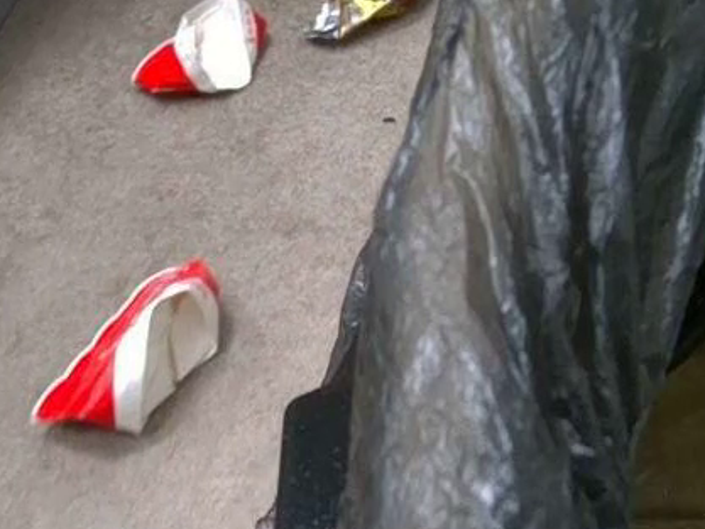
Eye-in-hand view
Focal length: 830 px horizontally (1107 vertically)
- I'd like to know which is nearer the camera: the spot at (x=36, y=161) or the spot at (x=44, y=404). Use a full sentence.
- Comparing the spot at (x=36, y=161) with the spot at (x=44, y=404), the nearer to the camera is the spot at (x=44, y=404).
- Between the spot at (x=230, y=83) and the spot at (x=117, y=408), which is further from where the shot was taken? Use a full sentence.
- Between the spot at (x=117, y=408) and the spot at (x=230, y=83), the object deeper in the scene is the spot at (x=230, y=83).
- Let me know the depth of the spot at (x=9, y=499). Use a full sentence.
- The depth of the spot at (x=9, y=499) is 22.5in.
- From where this photo was taken, how far away is the spot at (x=247, y=418)? Use a full sentence.
- In this image, the depth of the spot at (x=247, y=418) is roughly 24.0in.
